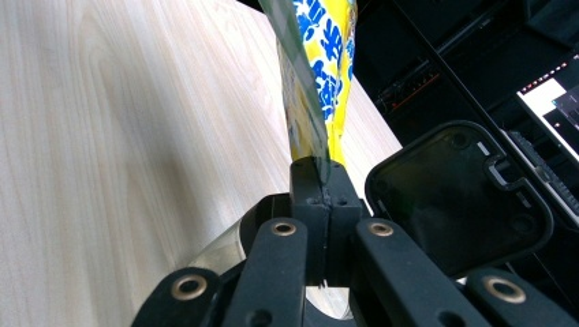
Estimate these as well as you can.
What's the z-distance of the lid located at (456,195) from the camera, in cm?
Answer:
roughly 15.4 cm
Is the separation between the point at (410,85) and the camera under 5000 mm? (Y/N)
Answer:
Y
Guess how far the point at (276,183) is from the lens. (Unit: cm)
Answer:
roughly 28.2 cm
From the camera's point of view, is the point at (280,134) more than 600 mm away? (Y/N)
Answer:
N
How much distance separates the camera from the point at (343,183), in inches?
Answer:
roughly 3.8 in
